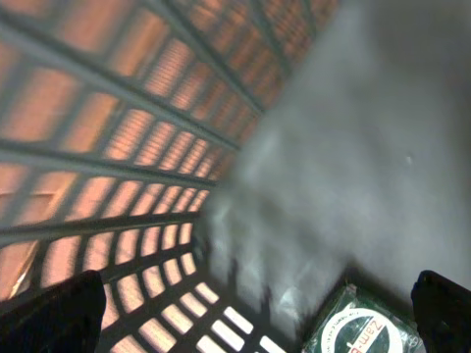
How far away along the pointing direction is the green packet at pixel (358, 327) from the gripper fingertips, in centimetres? about 8.6 cm
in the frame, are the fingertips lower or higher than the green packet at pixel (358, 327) higher
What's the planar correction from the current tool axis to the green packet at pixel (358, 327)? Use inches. right: 2.9 in, down: 4.9 in
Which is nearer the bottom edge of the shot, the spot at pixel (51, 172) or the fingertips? the fingertips
